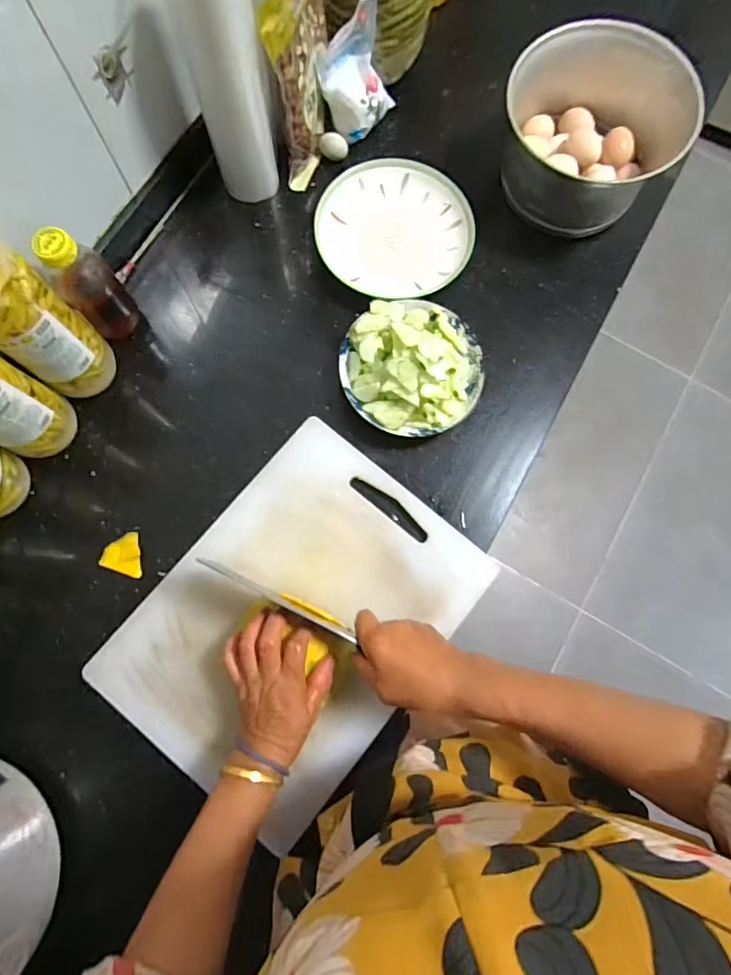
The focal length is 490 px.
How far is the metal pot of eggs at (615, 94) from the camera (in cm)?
61.3
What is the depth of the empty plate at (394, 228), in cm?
65.2
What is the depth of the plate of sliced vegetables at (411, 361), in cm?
59.1
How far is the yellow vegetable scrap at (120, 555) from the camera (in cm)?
56.8
